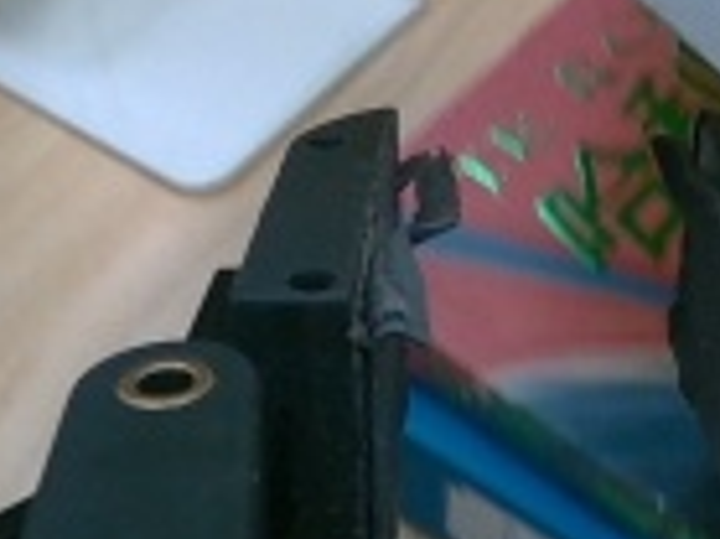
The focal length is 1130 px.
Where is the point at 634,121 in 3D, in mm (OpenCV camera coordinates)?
(48, -26, 190)

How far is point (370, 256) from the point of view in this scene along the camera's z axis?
0.307 feet

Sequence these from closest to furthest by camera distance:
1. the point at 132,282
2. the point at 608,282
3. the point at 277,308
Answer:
the point at 277,308
the point at 608,282
the point at 132,282

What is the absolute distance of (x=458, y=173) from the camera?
18.7 cm

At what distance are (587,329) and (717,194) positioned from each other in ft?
0.217

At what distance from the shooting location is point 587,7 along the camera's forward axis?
0.674ft

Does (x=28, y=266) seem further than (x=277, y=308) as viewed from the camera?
Yes

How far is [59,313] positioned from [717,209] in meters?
0.170

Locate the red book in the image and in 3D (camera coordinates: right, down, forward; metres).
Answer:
[593, 199], at (0.039, -0.012, 0.181)

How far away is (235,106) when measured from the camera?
0.894 feet

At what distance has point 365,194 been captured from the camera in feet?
0.326

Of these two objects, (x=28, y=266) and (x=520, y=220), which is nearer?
(x=520, y=220)

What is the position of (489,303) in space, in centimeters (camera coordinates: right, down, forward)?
(2.0, 0.5, 17.2)

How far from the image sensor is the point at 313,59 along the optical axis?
0.921 ft

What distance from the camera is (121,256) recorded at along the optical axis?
24.9 cm

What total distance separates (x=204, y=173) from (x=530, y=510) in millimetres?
123

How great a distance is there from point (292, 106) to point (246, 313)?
0.629 feet

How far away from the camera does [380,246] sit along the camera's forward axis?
0.322 feet
